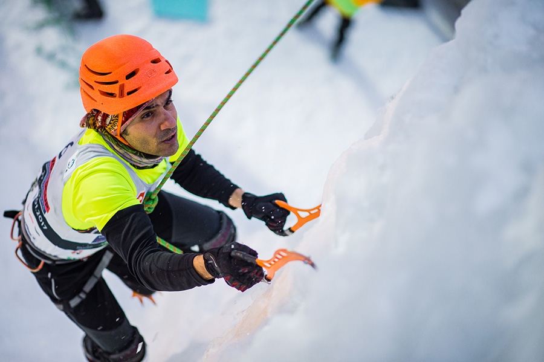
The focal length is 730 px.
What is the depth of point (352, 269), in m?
1.645
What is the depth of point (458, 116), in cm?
160.3
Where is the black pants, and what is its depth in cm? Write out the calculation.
Position in the image: (100, 298)
Endpoints: (64, 310), (216, 211)
Span in pixels = √((216 - 64)² + (310 - 211)²) = 181 px
True span ≈ 59.5 cm
Distance = focal length × true span / span in pixels = 730 × 59.5 / 181 = 240.0 cm
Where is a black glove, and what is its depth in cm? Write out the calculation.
Position in the image: (233, 266)
Endpoints: (204, 252), (262, 280)
Span in pixels = √((262 - 204)² + (280 - 252)²) = 64 px
True span ≈ 15.8 cm
Distance = focal length × true span / span in pixels = 730 × 15.8 / 64 = 180.2 cm
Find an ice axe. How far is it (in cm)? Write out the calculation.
Position in the image: (274, 261)
Endpoints: (231, 255), (313, 261)
Span in pixels = √((313 - 231)² + (261 - 255)²) = 82 px
True span ≈ 20.5 cm
Distance = focal length × true span / span in pixels = 730 × 20.5 / 82 = 182.5 cm
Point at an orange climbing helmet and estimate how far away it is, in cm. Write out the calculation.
Position in the image: (123, 74)
Endpoints: (79, 83), (171, 66)
Span in pixels = √((171 - 79)² + (83 - 66)²) = 94 px
True span ≈ 25.2 cm
Distance = focal length × true span / span in pixels = 730 × 25.2 / 94 = 195.7 cm
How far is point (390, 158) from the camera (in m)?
1.686
